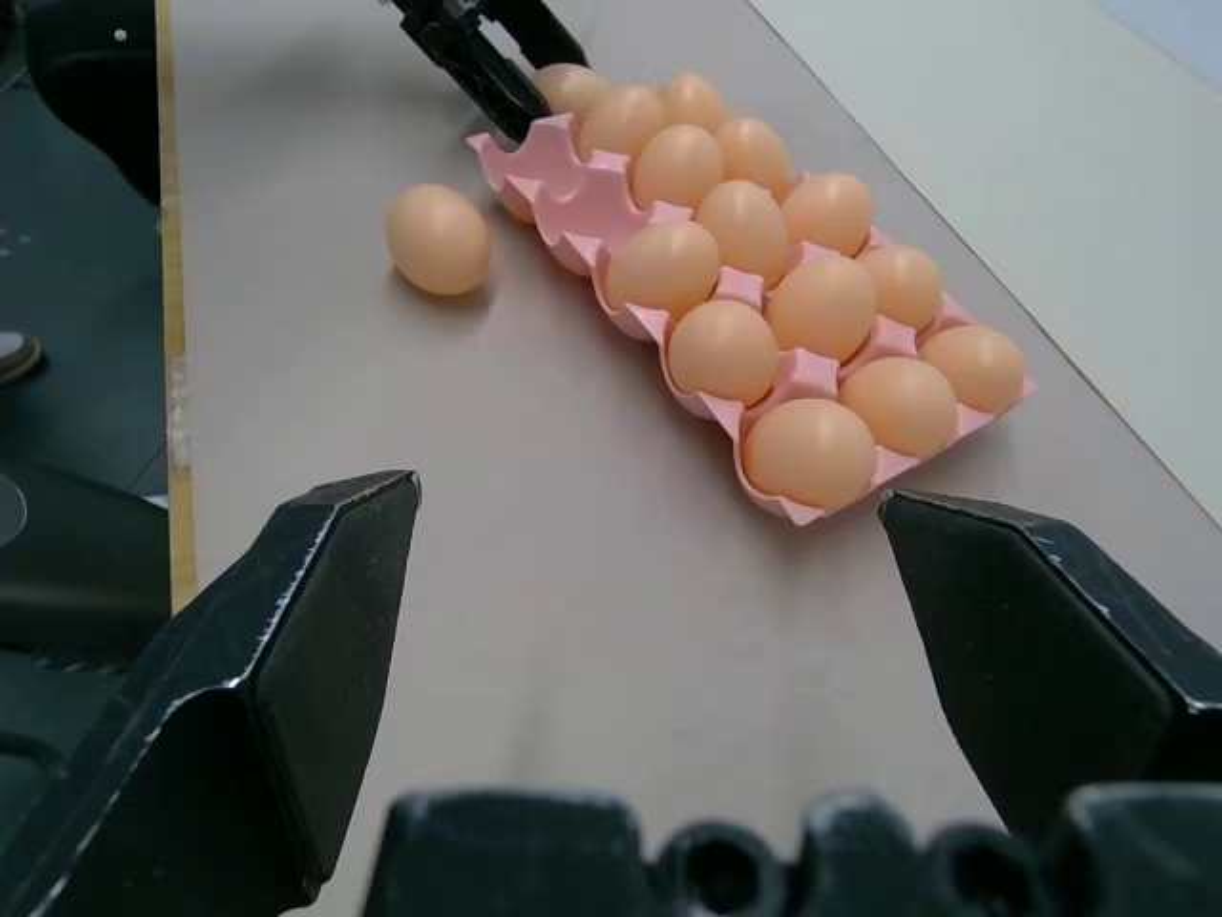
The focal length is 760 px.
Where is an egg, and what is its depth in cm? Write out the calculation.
Pixel: (722, 354)
Edges: (671, 338), (777, 361)
Apparent size = sqrt((777 - 671)**2 + (361 - 338)**2) = 108 px
Physical size ~ 3.8 cm
Depth = focal length * physical size / apparent size = 760 * 3.8 / 108 = 26.7 cm
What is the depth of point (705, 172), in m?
0.323
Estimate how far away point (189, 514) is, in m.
0.234
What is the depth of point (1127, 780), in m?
0.061
